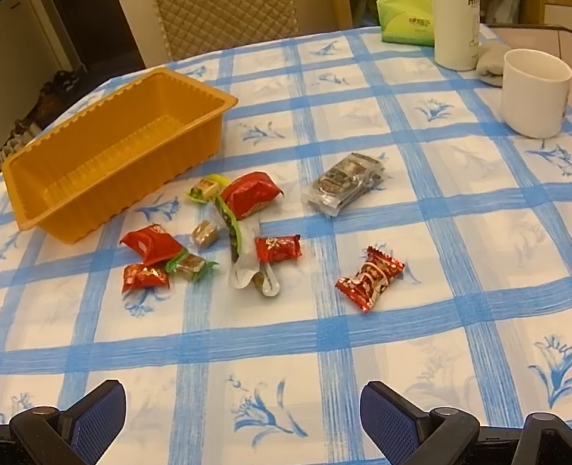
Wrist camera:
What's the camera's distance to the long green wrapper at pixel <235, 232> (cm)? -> That's 38.6 cm.
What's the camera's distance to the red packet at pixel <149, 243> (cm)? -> That's 40.3 cm.
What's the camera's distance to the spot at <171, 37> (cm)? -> That's 128.5 cm.
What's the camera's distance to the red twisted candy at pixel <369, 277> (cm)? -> That's 34.2 cm.
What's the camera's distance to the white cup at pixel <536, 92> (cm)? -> That's 41.2 cm.
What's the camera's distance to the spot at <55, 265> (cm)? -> That's 44.5 cm.
